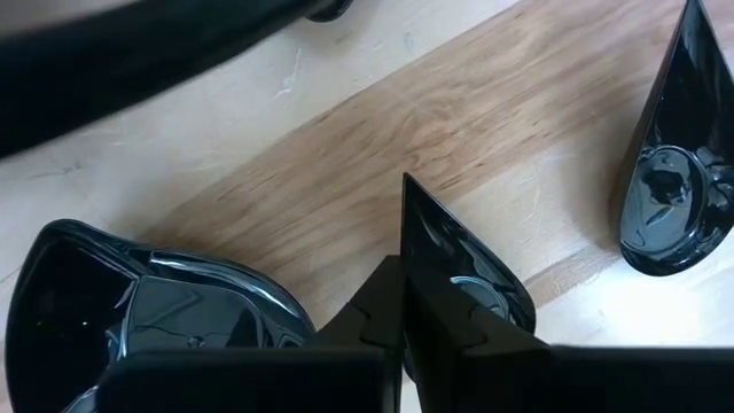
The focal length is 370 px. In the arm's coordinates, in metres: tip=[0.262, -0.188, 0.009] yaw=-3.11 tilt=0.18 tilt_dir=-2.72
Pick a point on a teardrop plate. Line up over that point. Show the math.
Teardrop plate: pixel (678, 172)
Going straight down, the gripper lands at: (388, 249)
Error right in the picture ≈ 0.095 m
Error up in the picture ≈ 0.026 m
Picture right, in the arm's axes = (cos(yaw), sin(yaw)) = (cos(-3.11), sin(-3.11)) = (-1.000, -0.032)
Picture up, in the arm's axes = (-sin(yaw), cos(yaw)) = (0.032, -1.000)
Move = error right · picture right + error up · picture up = 0.095 · (-1.000, -0.032) + 0.026 · (0.032, -1.000) = (-0.094, -0.029) m
New position = tip + move = (0.262, -0.188) + (-0.094, -0.029) = (0.168, -0.217) m
Length of the move = √((-0.094)² + (-0.029)²) = 0.098 m
Lined up already (within 0.02 m)? 0.098 ≥ 0.02, so no
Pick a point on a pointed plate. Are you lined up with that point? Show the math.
Pointed plate: pixel (466, 275)
Going straight down, the gripper lands at: (388, 249)
Error right in the picture ≈ 0.023 m
Error up in the picture ≈ -0.006 m
Picture right, in the arm's axes = (cos(yaw), sin(yaw)) = (cos(-3.11), sin(-3.11)) = (-1.000, -0.032)
Picture up, in the arm's axes = (-sin(yaw), cos(yaw)) = (0.032, -1.000)
Move = error right · picture right + error up · picture up = 0.023 · (-1.000, -0.032) + (-0.006) · (0.032, -1.000) = (-0.023, 0.005) m
New position = tip + move = (0.262, -0.188) + (-0.023, 0.005) = (0.239, -0.183) m
Length of the move = √((-0.023)² + 0.005²) = 0.024 m
Lined up (within 0.02 m)? 0.024 ≥ 0.02, so no
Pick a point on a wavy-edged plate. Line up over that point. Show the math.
Wavy-edged plate: pixel (103, 310)
Going straight down, the gripper lands at: (388, 249)
Error right in the picture ≈ -0.084 m
Error up in the picture ≈ -0.005 m
Picture right, in the arm's axes = (cos(yaw), sin(yaw)) = (cos(-3.11), sin(-3.11)) = (-1.000, -0.032)
Picture up, in the arm's axes = (-sin(yaw), cos(yaw)) = (0.032, -1.000)
Move = error right · picture right + error up · picture up = -0.084 · (-1.000, -0.032) + (-0.005) · (0.032, -1.000) = (0.084, 0.008) m
New position = tip + move = (0.262, -0.188) + (0.084, 0.008) = (0.346, -0.180) m
Length of the move = √(0.084² + 0.008²) = 0.084 m
Lined up already (within 0.02 m)? 0.084 ≥ 0.02, so no
